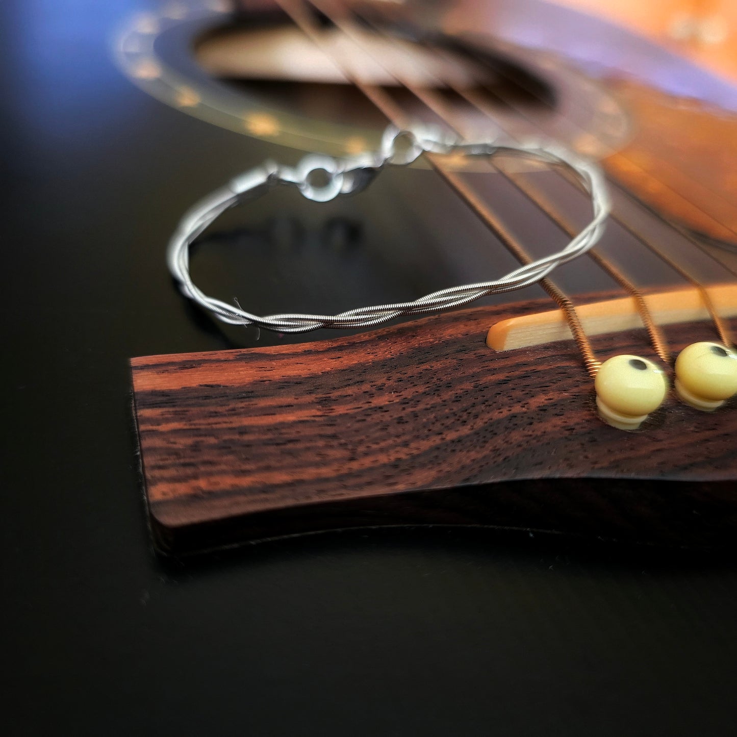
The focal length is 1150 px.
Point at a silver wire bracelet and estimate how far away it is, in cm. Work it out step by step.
Position in the image: (358, 182)
Edges: (170, 248), (609, 197)
Size in the image = sqrt((609 - 170)**2 + (248 - 197)**2) = 442 px
Real size ~ 7.2 cm
Distance = focal length * real size / size in the image = 1150 * 7.2 / 442 = 18.7 cm
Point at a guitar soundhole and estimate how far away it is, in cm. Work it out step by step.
Position in the image: (339, 99)
Edges: (195, 54), (554, 93)
Size in the image = sqrt((554 - 195)**2 + (93 - 54)**2) = 361 px
Real size ~ 8.5 cm
Distance = focal length * real size / size in the image = 1150 * 8.5 / 361 = 27.1 cm
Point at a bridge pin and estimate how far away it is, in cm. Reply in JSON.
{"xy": [629, 390], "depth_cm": 14.4}
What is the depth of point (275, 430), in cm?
14.4
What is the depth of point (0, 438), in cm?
14.3
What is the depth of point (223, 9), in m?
0.284
